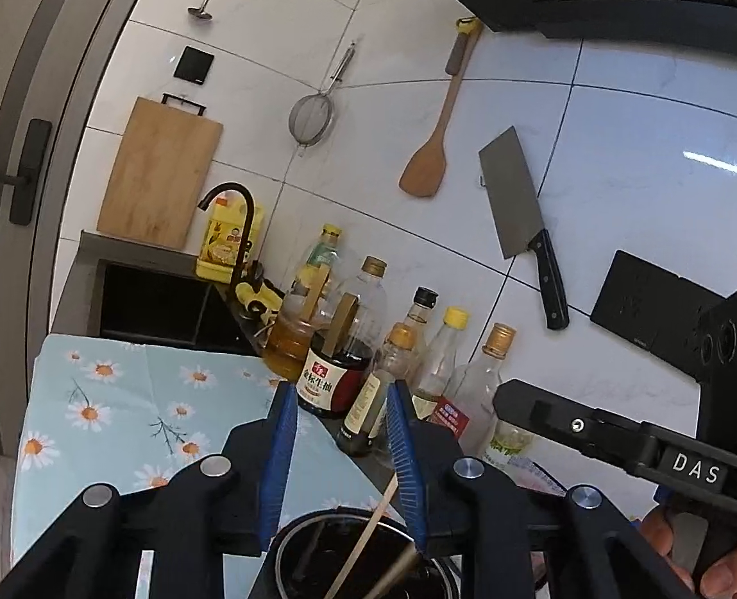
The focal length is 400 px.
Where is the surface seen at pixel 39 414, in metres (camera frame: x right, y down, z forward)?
(-0.372, 0.134, 0.321)

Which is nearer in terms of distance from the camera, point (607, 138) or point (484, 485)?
point (484, 485)

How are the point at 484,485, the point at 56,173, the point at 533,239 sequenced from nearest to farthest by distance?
the point at 484,485, the point at 533,239, the point at 56,173

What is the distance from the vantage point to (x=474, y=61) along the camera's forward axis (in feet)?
1.964

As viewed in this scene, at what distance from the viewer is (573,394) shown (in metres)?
0.417

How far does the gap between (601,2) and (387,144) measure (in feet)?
1.648

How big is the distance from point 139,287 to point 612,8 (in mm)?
1120

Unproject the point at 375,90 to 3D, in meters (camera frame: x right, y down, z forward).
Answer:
(0.021, -0.475, 0.817)

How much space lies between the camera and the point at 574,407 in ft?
0.483

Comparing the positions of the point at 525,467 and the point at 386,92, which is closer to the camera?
the point at 525,467

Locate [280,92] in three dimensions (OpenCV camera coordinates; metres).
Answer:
(-0.239, -0.578, 0.982)

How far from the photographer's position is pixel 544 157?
0.484 meters

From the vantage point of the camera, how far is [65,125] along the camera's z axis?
70.4 centimetres

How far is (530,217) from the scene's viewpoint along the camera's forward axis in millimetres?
479

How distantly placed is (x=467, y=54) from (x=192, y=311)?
2.982ft

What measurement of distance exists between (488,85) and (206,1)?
766 millimetres

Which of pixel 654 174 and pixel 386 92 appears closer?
pixel 654 174

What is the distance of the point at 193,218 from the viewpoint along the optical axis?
0.987 m

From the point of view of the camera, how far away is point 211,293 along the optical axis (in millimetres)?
994

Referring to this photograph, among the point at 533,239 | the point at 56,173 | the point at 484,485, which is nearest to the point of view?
the point at 484,485

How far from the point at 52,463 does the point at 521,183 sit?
25.69 inches

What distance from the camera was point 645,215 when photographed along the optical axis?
0.369 m

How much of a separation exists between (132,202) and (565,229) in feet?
3.158
